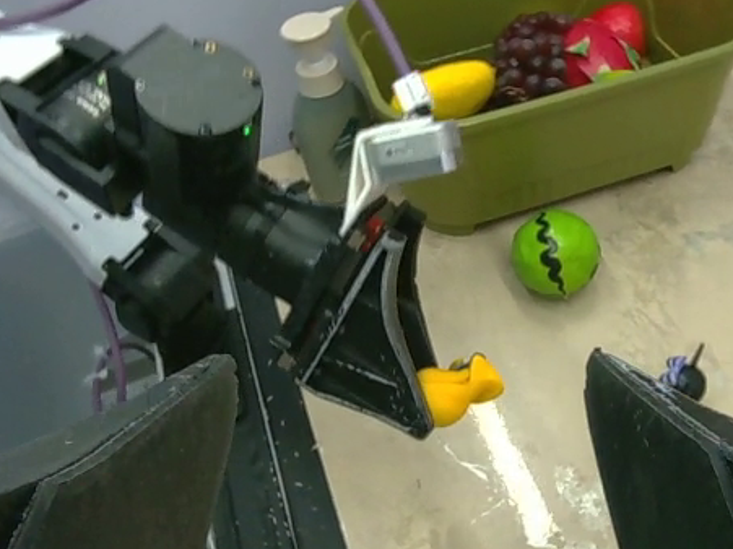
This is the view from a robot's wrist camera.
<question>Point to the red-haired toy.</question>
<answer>I can't find the red-haired toy in this picture.</answer>
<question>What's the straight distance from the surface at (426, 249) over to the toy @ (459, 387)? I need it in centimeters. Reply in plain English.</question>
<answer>The vector from the surface at (426, 249) to the toy @ (459, 387) has a length of 33.0 cm.</answer>
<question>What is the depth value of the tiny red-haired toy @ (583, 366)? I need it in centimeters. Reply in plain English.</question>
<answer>I can't answer that: there isn't a tiny red-haired toy in the photo.</answer>
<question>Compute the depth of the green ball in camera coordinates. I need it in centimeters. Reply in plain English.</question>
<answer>The green ball is at a depth of 55.9 cm.</answer>
